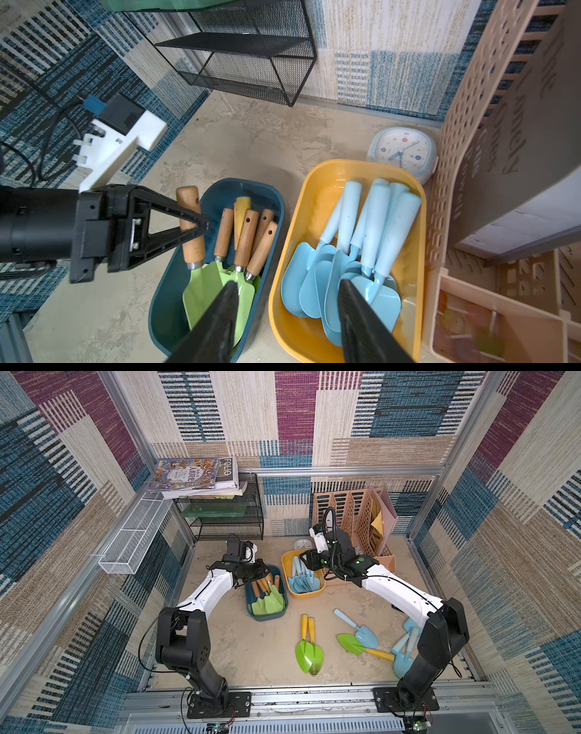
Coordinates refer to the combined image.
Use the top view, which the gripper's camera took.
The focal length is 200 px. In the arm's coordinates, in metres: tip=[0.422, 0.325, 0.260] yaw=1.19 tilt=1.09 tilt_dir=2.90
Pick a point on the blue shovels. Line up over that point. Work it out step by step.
Blue shovels: pixel (377, 226)
Spot straight below the gripper: (327, 317)
Offset right in the image ≈ 0.077 m
Offset up in the image ≈ 0.093 m
Image right, in the arm's axes = (cos(yaw), sin(yaw)) = (cos(1.19), sin(1.19)) = (0.372, 0.928)
Image up, in the arm's axes = (-sin(yaw), cos(yaw)) = (-0.928, 0.372)
Move = offset right × image right + offset up × image up = 0.077 × (0.372, 0.928) + 0.093 × (-0.928, 0.372) = (-0.058, 0.106) m
Goal = tip + move = (0.422, 0.325) + (-0.058, 0.106) = (0.364, 0.431) m
Distance to move = √((-0.058)² + 0.106²) = 0.121 m
Lined up before the move (within 0.02 m)? 0.121 ≥ 0.02, so no
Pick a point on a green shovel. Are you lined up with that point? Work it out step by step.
Green shovel: pixel (191, 248)
Spot straight below the gripper: (327, 317)
Offset right in the image ≈ -0.152 m
Offset up in the image ≈ 0.065 m
Image right, in the arm's axes = (cos(yaw), sin(yaw)) = (cos(1.19), sin(1.19)) = (0.372, 0.928)
Image up, in the arm's axes = (-sin(yaw), cos(yaw)) = (-0.928, 0.372)
Move = offset right × image right + offset up × image up = -0.152 × (0.372, 0.928) + 0.065 × (-0.928, 0.372) = (-0.117, -0.117) m
Goal = tip + move = (0.422, 0.325) + (-0.117, -0.117) = (0.305, 0.208) m
Distance to move = √((-0.117)² + (-0.117)²) = 0.165 m
Lined up (within 0.02 m)? 0.165 ≥ 0.02, so no
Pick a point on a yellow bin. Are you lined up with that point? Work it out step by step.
Yellow bin: pixel (317, 188)
Spot straight below the gripper: (327, 317)
Offset right in the image ≈ 0.001 m
Offset up in the image ≈ 0.176 m
Image right, in the arm's axes = (cos(yaw), sin(yaw)) = (cos(1.19), sin(1.19)) = (0.372, 0.928)
Image up, in the arm's axes = (-sin(yaw), cos(yaw)) = (-0.928, 0.372)
Move = offset right × image right + offset up × image up = 0.001 × (0.372, 0.928) + 0.176 × (-0.928, 0.372) = (-0.163, 0.066) m
Goal = tip + move = (0.422, 0.325) + (-0.163, 0.066) = (0.259, 0.391) m
Distance to move = √((-0.163)² + 0.066²) = 0.176 m
Lined up (within 0.02 m)? 0.176 ≥ 0.02, so no
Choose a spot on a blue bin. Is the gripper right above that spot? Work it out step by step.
Blue bin: pixel (170, 292)
Spot straight below the gripper: (327, 317)
Offset right in the image ≈ -0.243 m
Offset up in the image ≈ 0.033 m
Image right, in the arm's axes = (cos(yaw), sin(yaw)) = (cos(1.19), sin(1.19)) = (0.372, 0.928)
Image up, in the arm's axes = (-sin(yaw), cos(yaw)) = (-0.928, 0.372)
Move = offset right × image right + offset up × image up = -0.243 × (0.372, 0.928) + 0.033 × (-0.928, 0.372) = (-0.121, -0.213) m
Goal = tip + move = (0.422, 0.325) + (-0.121, -0.213) = (0.301, 0.112) m
Distance to move = √((-0.121)² + (-0.213)²) = 0.245 m
Lined up (within 0.02 m)? 0.245 ≥ 0.02, so no
